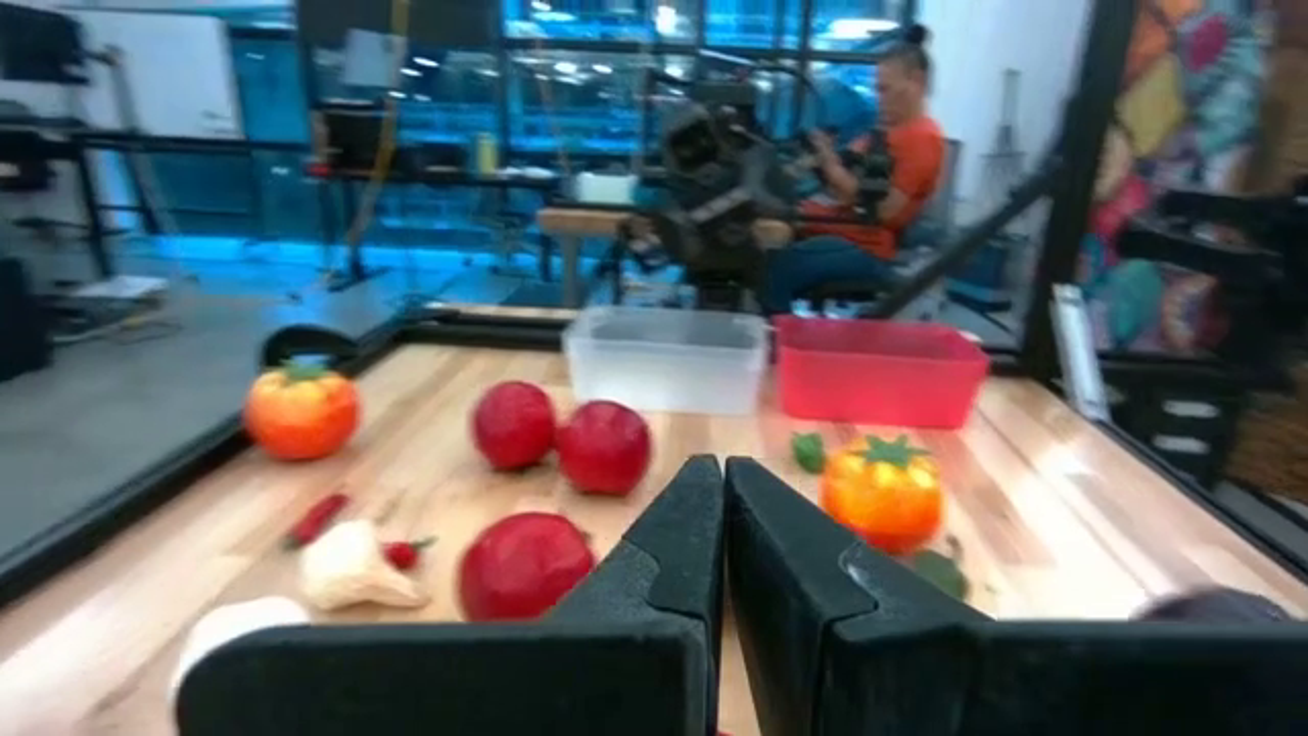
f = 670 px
How wide does the hand have to open to take the red tomato @ 605,448 in centimetres? Reply in plain English.
6.4 centimeters wide.
Is it the garlic @ 348,573 or the red tomato @ 605,448 that's farther from the camera? Reply in plain English.
The more distant is the red tomato.
What's the straight distance from the garlic @ 348,573 over to the red tomato @ 605,448 in centimetres? Reply in plain English.
My estimate is 17.4 centimeters.
